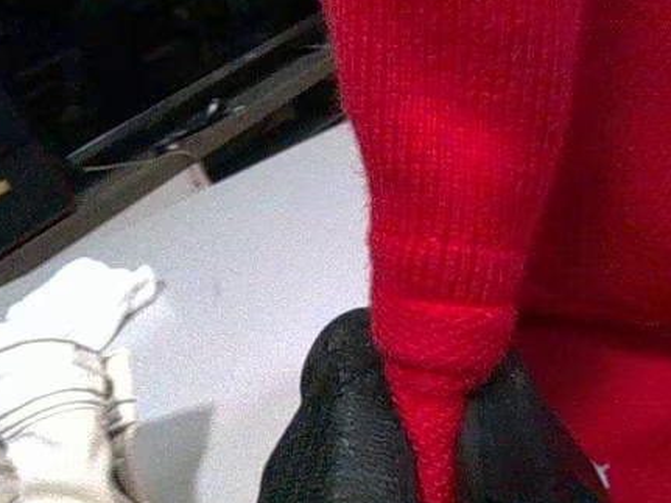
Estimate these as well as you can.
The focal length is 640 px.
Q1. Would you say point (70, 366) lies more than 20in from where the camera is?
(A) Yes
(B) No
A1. B

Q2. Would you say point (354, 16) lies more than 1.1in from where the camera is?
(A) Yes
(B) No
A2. A

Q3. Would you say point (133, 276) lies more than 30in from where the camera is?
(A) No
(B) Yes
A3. A

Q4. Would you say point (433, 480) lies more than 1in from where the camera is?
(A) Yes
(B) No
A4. A

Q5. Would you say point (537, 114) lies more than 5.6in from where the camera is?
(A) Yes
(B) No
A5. B

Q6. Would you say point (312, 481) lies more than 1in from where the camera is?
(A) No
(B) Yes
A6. B

